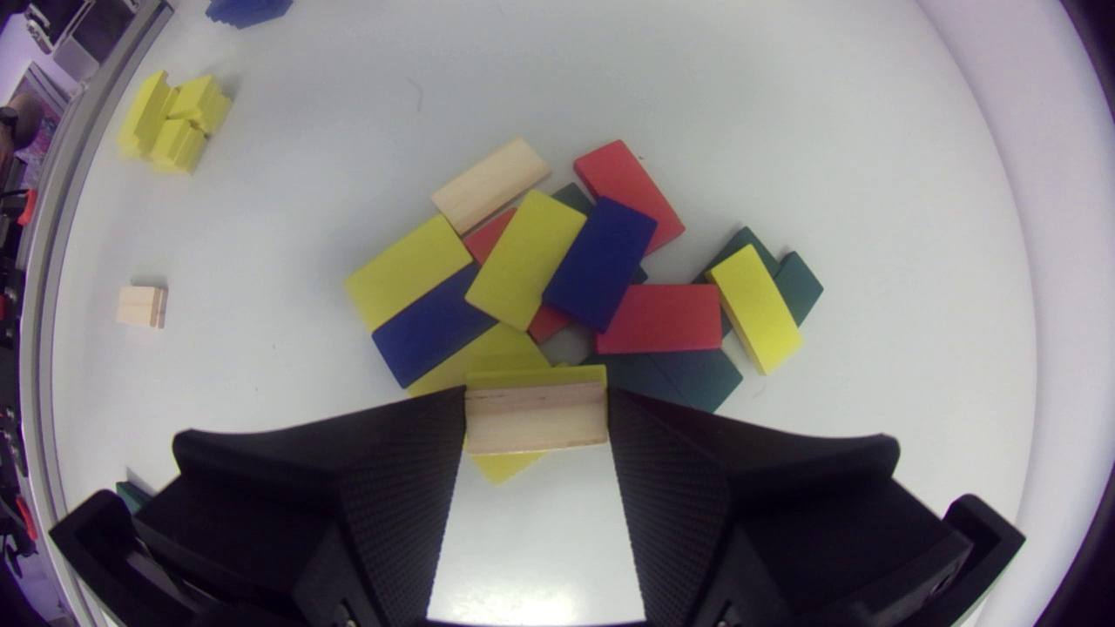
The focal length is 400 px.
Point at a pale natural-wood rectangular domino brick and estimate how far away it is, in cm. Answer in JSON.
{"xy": [512, 168], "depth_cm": 13.6}
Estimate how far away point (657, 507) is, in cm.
8.3
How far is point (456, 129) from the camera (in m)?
0.143
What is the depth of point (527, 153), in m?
0.137
